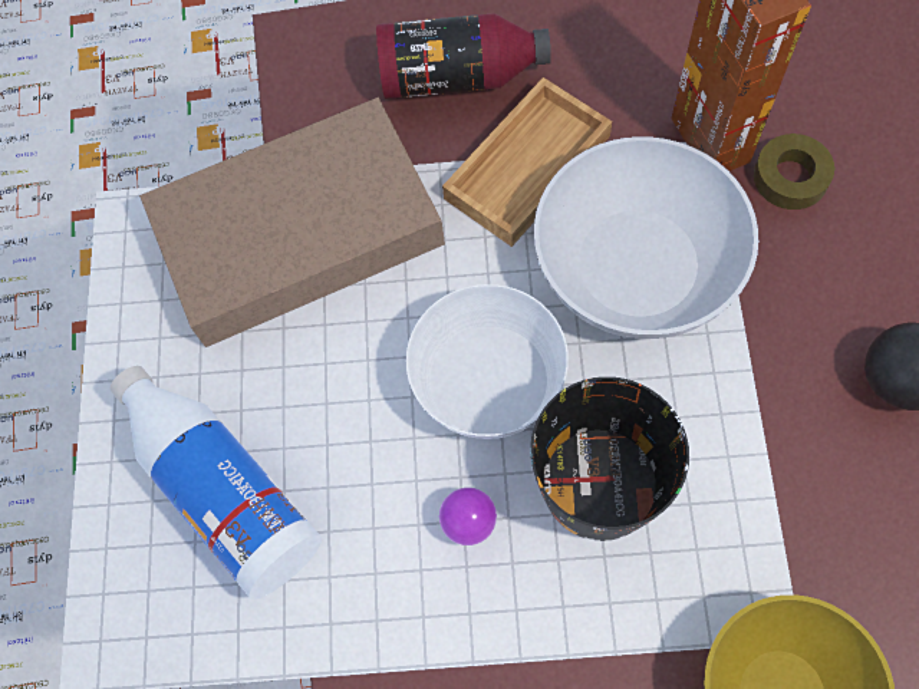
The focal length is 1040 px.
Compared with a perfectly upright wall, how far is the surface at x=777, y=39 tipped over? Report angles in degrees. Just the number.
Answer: 0
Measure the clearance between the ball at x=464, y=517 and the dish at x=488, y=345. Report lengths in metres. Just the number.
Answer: 0.037
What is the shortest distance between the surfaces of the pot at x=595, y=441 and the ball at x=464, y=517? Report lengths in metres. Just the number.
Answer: 0.036
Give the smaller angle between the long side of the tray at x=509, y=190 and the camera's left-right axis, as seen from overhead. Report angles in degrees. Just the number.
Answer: 50
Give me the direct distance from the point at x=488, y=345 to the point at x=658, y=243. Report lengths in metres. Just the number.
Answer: 0.166
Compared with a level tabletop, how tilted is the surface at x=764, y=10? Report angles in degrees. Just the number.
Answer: 0
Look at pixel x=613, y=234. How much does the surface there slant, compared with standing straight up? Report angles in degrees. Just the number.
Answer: 90
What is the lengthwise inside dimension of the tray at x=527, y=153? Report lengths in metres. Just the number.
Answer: 0.126
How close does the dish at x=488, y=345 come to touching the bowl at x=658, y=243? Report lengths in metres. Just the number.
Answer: 0.013
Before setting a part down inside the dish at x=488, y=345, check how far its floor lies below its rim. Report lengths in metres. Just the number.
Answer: 0.049
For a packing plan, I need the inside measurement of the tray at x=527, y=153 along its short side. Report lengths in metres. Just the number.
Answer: 0.062
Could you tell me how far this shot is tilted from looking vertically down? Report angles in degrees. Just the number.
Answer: 22
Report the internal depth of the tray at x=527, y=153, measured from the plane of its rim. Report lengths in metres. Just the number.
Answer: 0.017
